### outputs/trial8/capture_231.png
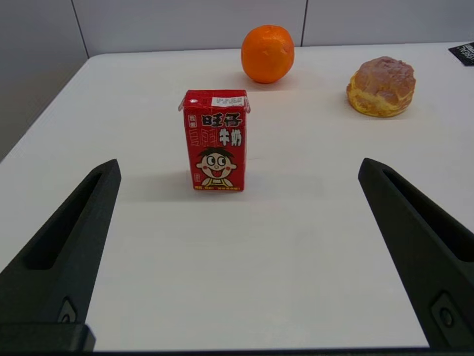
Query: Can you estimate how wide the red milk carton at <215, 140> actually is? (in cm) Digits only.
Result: 4.8
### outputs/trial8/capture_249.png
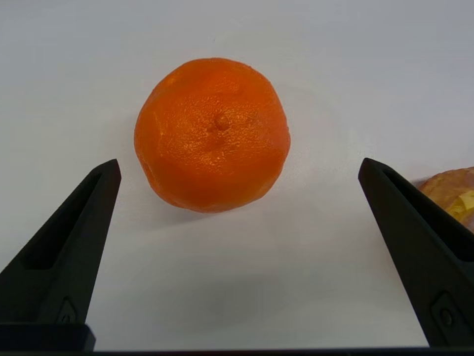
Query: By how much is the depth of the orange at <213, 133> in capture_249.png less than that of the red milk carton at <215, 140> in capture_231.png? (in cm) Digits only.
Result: 13.2
